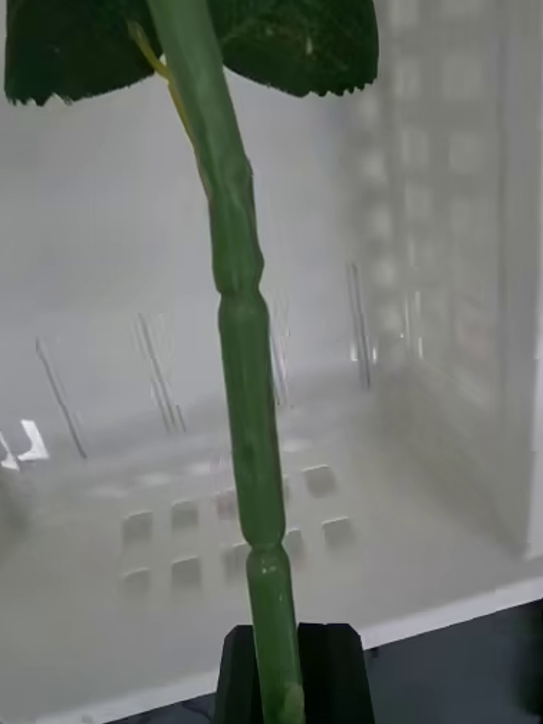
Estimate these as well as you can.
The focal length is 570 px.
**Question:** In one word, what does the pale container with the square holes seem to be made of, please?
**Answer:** Plastic

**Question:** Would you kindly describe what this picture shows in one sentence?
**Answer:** A green, jointed stem with dark green leaves at the top runs down to a black gripper, in front of a white basket with square holes.

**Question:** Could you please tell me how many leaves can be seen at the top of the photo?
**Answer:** Two leaves

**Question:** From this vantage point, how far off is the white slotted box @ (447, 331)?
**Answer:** Maybe 25.1 centimetres.

